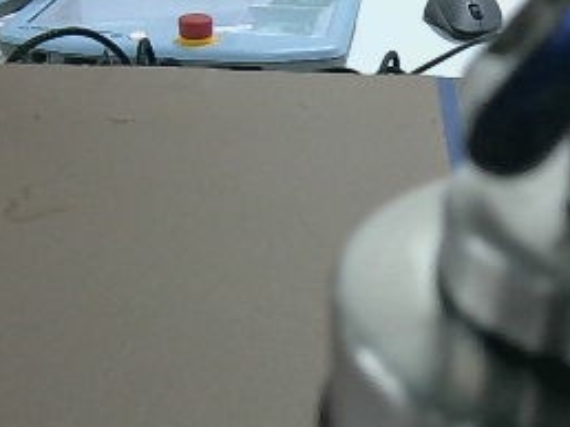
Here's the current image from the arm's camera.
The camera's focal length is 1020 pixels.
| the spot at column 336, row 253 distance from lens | 0.420 m |
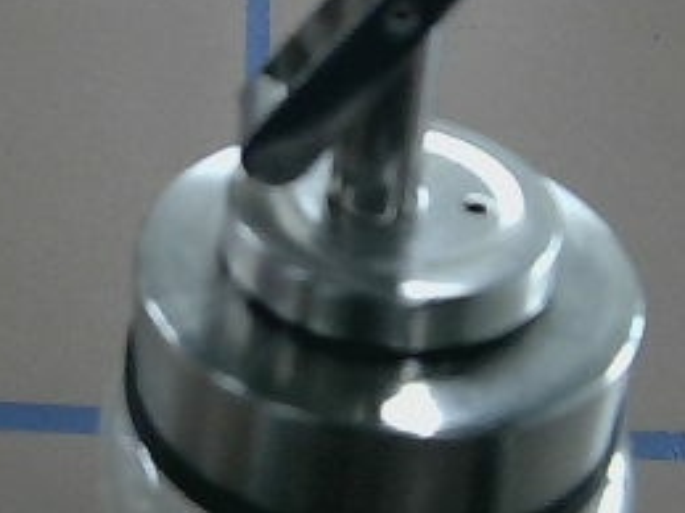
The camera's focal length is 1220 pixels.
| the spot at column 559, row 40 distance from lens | 0.534 m |
